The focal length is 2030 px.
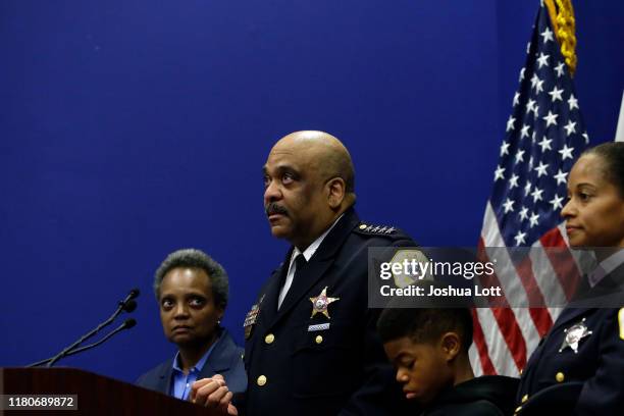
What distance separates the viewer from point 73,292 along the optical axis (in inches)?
349

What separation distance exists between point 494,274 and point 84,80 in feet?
9.10

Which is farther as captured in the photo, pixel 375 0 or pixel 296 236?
pixel 375 0

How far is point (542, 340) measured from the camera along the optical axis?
4949 millimetres

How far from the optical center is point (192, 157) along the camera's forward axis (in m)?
8.98

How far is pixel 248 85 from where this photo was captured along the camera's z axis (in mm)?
9023

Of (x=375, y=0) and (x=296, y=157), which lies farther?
(x=375, y=0)

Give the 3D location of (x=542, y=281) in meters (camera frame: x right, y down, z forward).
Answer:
(0.80, 0.26, 7.04)

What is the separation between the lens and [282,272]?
6.02m

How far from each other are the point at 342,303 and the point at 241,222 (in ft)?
11.2

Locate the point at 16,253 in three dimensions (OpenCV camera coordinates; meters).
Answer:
(-1.30, 0.20, 8.96)

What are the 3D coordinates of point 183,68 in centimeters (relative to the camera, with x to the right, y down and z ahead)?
(-58, -62, 911)

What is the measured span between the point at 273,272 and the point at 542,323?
1.44 metres

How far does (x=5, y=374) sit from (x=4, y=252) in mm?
5136

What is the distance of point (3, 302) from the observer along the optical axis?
29.2ft

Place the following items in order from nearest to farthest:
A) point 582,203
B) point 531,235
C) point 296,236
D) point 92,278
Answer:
point 582,203
point 296,236
point 531,235
point 92,278

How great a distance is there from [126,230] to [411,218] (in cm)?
127

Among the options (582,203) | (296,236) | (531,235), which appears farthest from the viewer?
(531,235)

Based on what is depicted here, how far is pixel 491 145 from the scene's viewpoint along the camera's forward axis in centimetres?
865

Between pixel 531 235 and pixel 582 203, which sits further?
pixel 531 235

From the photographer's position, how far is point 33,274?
8930mm

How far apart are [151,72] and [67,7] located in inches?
20.2

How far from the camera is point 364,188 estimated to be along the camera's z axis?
8.69 meters
